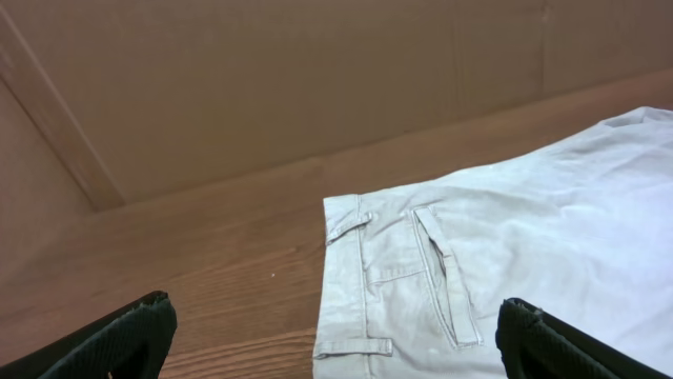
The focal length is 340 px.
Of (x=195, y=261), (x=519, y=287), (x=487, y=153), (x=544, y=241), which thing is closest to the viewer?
(x=519, y=287)

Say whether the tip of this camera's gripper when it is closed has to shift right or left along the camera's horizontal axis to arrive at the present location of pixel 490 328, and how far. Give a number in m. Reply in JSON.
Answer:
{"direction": "right", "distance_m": 0.117}

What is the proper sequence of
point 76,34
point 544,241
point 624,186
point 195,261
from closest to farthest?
1. point 544,241
2. point 624,186
3. point 195,261
4. point 76,34

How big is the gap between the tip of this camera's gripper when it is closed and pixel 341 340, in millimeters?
211

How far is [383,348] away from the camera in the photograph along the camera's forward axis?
0.883ft

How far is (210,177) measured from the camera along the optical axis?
2.195 ft

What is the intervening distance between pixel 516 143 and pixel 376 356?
37.2 cm

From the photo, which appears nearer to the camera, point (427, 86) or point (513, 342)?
point (513, 342)

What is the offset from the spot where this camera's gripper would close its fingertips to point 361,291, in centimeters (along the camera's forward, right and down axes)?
(22.9, 2.3, 6.2)

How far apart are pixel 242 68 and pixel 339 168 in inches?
9.12

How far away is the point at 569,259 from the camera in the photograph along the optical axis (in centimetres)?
28.8

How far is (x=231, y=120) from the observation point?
61.1 cm

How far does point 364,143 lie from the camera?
628mm

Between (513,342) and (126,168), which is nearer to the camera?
(513,342)

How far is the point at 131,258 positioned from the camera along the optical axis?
49.1 cm

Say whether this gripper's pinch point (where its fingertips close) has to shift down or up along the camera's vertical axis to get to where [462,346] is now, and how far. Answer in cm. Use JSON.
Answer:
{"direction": "down", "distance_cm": 8.3}

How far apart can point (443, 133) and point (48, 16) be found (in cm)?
65.9

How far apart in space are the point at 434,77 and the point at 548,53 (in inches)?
7.44

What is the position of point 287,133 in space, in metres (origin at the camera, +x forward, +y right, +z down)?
(0.621, -0.092, -0.104)

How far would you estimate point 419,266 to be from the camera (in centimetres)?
32.9

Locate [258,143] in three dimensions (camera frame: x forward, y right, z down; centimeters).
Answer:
(63.1, -14.8, -8.6)

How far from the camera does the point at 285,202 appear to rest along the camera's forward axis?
51.7cm

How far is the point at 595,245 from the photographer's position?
0.295 meters

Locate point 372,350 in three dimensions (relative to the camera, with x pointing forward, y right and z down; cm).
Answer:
(27.0, 2.7, 12.7)

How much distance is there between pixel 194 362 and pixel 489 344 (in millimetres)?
250

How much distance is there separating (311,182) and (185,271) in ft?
0.734

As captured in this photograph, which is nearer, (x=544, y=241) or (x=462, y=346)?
(x=462, y=346)
